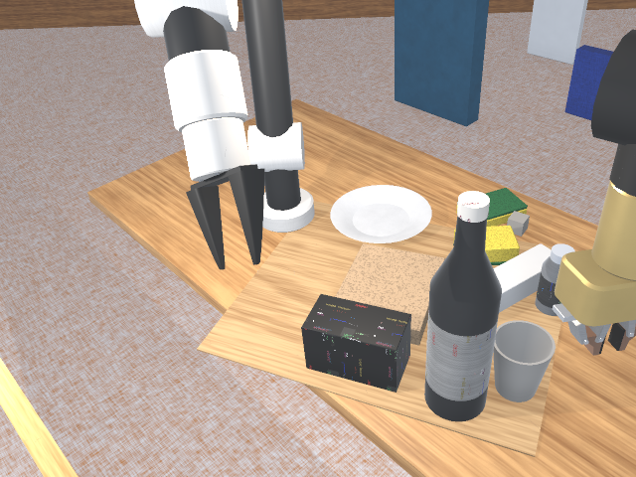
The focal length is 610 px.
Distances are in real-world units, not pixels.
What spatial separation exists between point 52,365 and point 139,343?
25.6 cm

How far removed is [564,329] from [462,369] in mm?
248

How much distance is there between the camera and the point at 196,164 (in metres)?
0.587

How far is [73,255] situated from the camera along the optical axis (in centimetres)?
222.9

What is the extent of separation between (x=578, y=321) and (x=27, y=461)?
1489mm

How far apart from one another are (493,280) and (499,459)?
22.3 centimetres

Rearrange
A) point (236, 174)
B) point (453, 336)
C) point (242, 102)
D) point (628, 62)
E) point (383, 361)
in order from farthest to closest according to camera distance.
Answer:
1. point (383, 361)
2. point (453, 336)
3. point (242, 102)
4. point (236, 174)
5. point (628, 62)

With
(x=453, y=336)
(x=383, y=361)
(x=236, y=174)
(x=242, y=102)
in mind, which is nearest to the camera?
(x=236, y=174)

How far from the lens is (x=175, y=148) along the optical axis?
2.821 m

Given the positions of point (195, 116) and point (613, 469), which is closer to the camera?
point (195, 116)

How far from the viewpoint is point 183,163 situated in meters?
1.307

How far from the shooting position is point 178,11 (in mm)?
582

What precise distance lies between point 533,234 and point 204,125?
2.152ft

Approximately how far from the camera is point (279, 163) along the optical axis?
3.302ft

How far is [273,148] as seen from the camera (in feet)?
3.255

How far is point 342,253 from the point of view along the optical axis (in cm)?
102.1

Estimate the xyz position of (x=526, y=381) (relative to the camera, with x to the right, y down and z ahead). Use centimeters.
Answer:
(24.7, 16.9, 72.9)

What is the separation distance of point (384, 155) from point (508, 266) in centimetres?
44.6

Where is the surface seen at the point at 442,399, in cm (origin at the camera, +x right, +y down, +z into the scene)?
(14.9, 19.3, 73.3)

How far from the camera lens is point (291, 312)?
0.920m

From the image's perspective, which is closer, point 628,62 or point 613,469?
point 628,62

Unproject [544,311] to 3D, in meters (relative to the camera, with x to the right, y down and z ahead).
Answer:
(0.323, 0.104, 0.877)

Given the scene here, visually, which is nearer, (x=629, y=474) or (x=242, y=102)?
(x=242, y=102)
